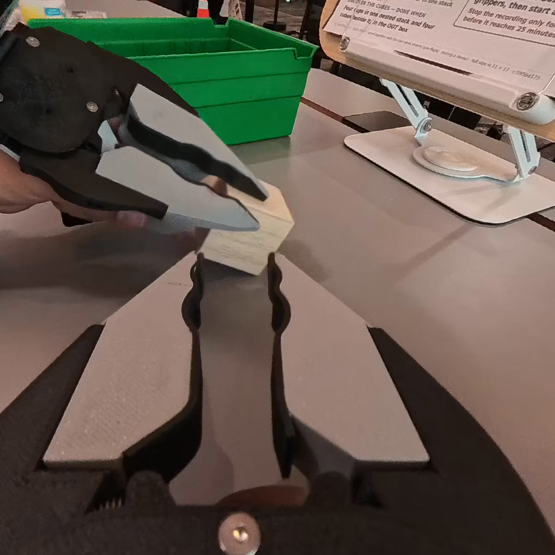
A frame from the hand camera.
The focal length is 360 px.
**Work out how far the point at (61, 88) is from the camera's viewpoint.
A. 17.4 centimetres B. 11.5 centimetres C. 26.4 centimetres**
A

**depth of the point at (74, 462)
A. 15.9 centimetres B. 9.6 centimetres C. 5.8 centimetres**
C

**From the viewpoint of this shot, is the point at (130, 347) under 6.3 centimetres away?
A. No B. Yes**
A

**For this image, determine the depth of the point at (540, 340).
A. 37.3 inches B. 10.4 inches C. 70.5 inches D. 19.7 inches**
B

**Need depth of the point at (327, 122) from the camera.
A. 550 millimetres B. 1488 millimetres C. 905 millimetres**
A

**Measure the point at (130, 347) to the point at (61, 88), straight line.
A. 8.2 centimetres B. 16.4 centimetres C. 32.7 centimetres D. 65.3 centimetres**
B

